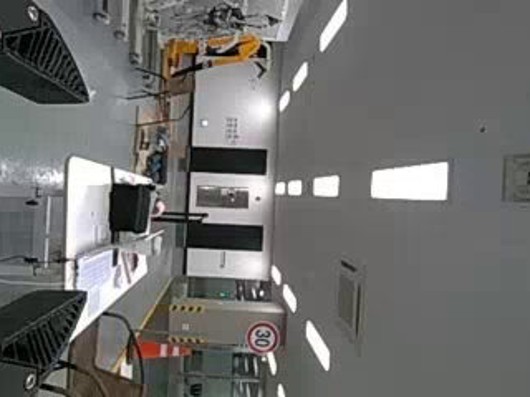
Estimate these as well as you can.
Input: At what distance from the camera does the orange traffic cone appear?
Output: 4.71 m
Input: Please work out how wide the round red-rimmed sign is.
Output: 0.46 m
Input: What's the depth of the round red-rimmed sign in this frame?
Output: 5.06 m
